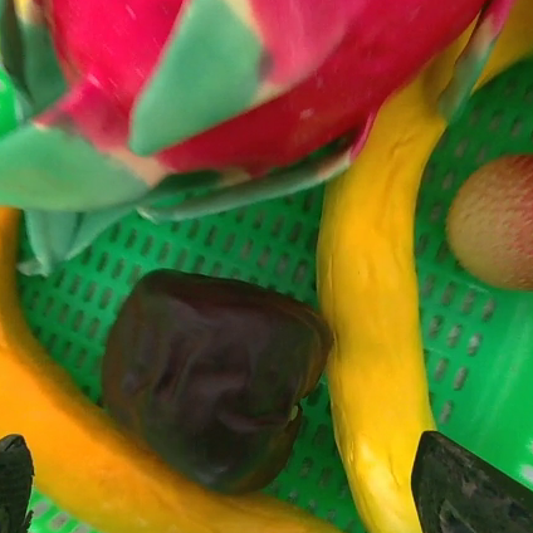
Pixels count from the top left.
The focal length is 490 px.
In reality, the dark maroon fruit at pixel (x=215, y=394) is 5.3 centimeters wide.
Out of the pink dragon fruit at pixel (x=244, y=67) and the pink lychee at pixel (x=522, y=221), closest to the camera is the pink dragon fruit.
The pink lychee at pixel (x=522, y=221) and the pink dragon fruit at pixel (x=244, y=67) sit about 8.8 centimeters from each other.
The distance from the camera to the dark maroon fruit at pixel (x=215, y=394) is 11.0 centimeters.
